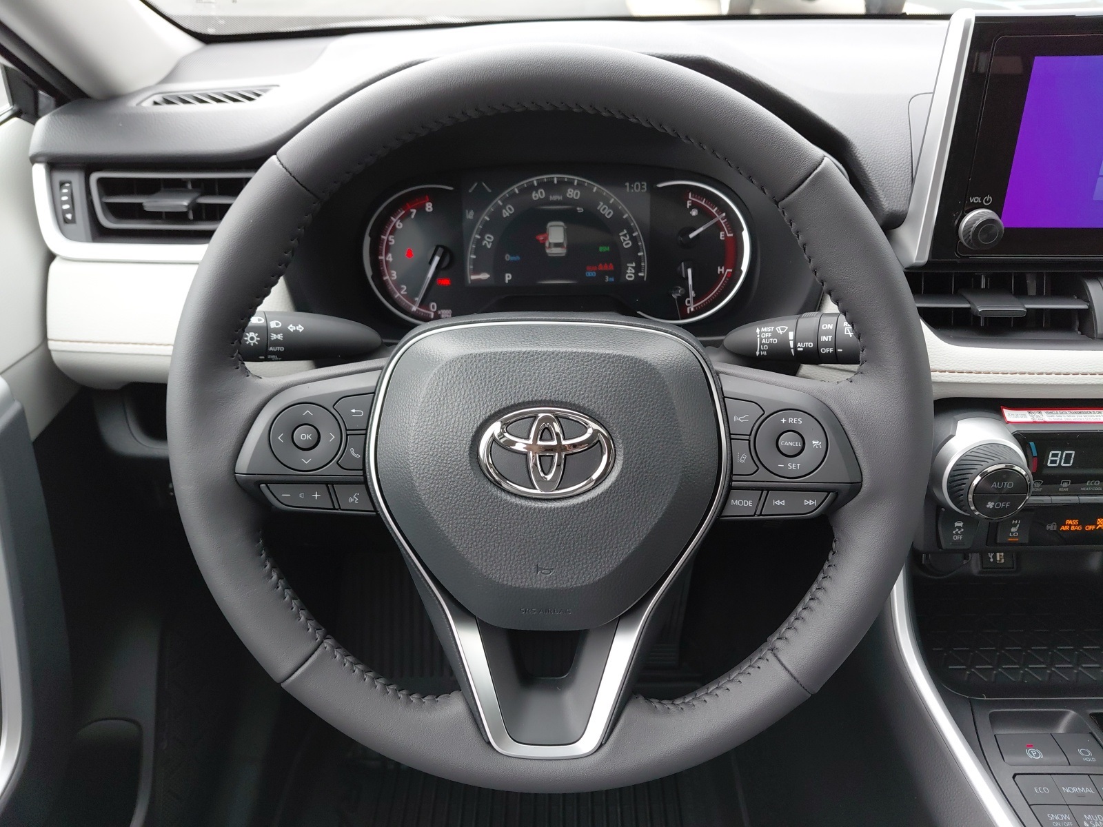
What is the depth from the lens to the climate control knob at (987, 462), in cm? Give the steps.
Edges: (981, 417), (981, 518)
Real size across the line of sight ≈ 6.6 cm
Size in the image = 518 − 417 = 101 px
Focal length ≈ 800 px
Depth = focal length × real size / size in the image = 800 × 6.6 / 101 = 52.3 cm
